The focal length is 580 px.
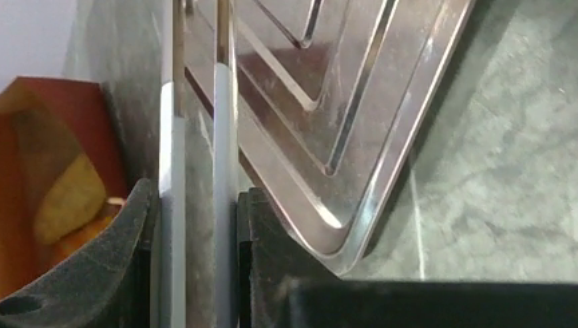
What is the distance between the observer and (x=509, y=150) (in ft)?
0.632

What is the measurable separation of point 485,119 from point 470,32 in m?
0.029

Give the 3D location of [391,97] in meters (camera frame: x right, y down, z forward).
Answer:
(0.040, -0.027, 0.234)

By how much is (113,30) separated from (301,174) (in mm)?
369

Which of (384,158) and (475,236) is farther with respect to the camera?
(384,158)

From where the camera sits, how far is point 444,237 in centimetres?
22.5

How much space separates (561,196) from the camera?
0.180 m

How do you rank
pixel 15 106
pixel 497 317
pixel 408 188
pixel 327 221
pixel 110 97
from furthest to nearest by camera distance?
pixel 110 97 > pixel 15 106 > pixel 327 221 > pixel 408 188 > pixel 497 317

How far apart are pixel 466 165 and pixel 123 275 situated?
15.2cm

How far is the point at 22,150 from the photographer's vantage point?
0.469m

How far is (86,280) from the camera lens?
8.4cm

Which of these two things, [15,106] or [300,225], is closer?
[300,225]

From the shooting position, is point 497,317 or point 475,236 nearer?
point 497,317

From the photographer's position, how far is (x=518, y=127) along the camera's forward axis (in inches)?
7.39

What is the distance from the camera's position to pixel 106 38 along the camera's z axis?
61.3 centimetres

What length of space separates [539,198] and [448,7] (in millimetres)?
69

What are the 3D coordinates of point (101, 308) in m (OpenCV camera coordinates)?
(-0.023, 0.017, 0.069)

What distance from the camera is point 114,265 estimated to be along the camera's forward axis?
9.0cm

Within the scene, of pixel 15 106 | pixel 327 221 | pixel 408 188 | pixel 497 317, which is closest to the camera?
pixel 497 317

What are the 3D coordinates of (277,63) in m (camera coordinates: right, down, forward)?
(-0.007, -0.053, 0.305)

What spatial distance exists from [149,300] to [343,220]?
0.645 ft

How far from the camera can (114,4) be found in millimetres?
562

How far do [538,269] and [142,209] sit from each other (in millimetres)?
132
